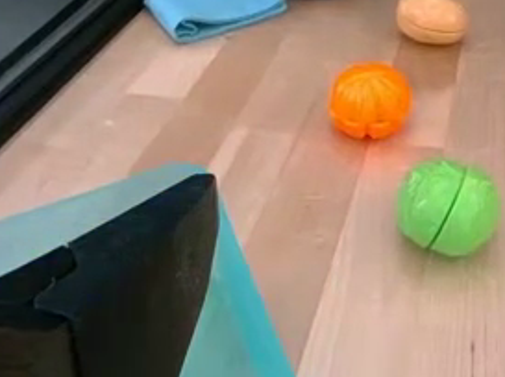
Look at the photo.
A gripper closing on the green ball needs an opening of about 4.9 cm.
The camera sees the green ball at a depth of 28.7 cm.
